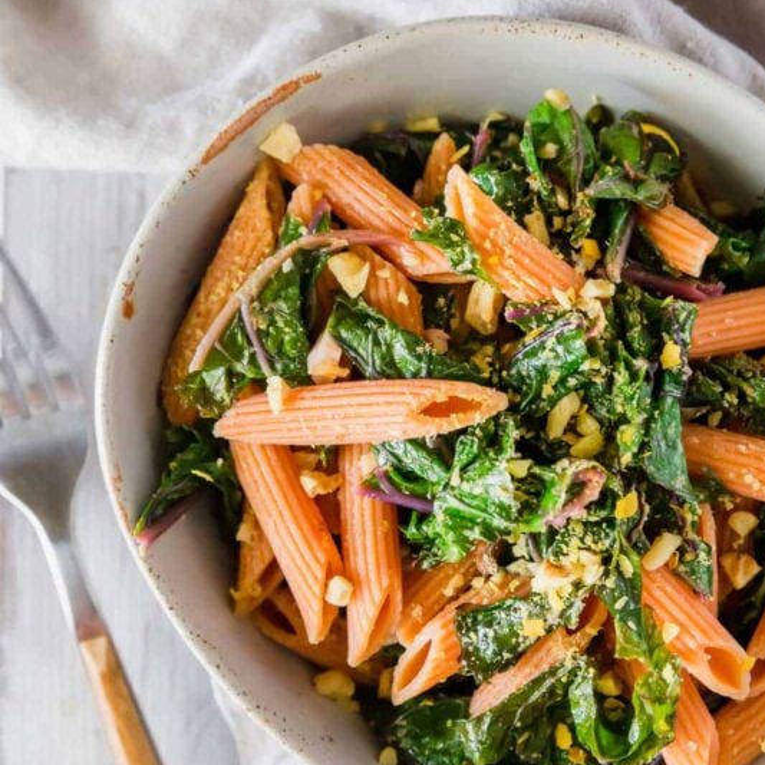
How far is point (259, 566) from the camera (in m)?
0.392
